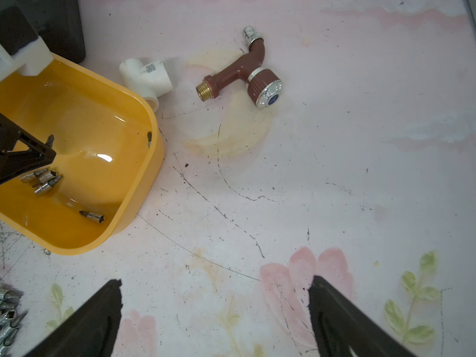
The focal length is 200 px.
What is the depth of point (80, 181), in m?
0.26
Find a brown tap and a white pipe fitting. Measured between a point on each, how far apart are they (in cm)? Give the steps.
Brown tap: at (246, 70), depth ≈ 25.0 cm
White pipe fitting: at (147, 79), depth ≈ 24.4 cm
Offset across the image ≈ 12.3 cm
Depth offset = 25.0 - 24.4 = 0.6 cm
Total distance = sqrt(offset across the image^2 + depth offset^2) = sqrt(12.3^2 + 0.6^2) = 12.3 cm
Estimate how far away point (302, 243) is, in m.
0.23
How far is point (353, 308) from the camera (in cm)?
7.3
